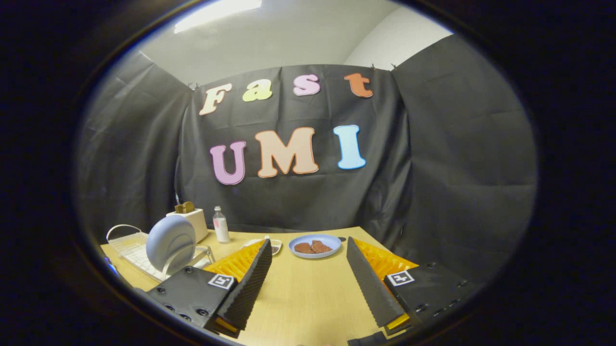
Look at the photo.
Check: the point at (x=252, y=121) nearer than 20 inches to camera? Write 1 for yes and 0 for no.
0
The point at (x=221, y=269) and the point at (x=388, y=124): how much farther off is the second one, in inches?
30.2 inches
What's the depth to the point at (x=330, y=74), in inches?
36.8 inches
